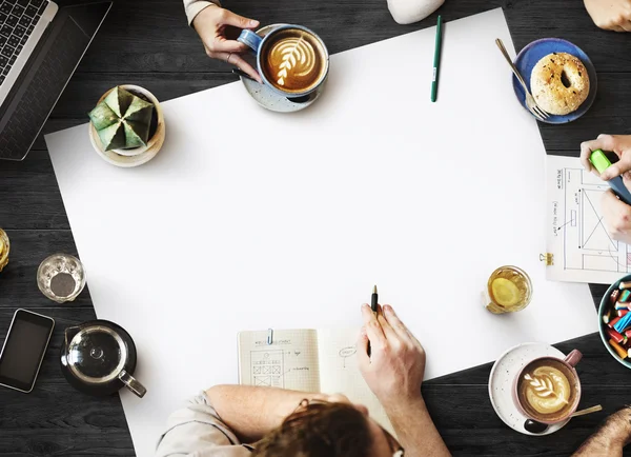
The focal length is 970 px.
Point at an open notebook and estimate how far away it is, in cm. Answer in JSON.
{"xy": [308, 364], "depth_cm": 152.8}
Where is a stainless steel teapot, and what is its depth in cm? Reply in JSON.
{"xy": [100, 358], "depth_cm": 149.4}
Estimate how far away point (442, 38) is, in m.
1.621
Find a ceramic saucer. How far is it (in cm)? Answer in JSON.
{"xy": [508, 378], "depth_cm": 155.8}
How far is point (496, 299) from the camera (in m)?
1.547
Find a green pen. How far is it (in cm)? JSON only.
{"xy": [436, 59], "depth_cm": 160.6}
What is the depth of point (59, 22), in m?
1.521
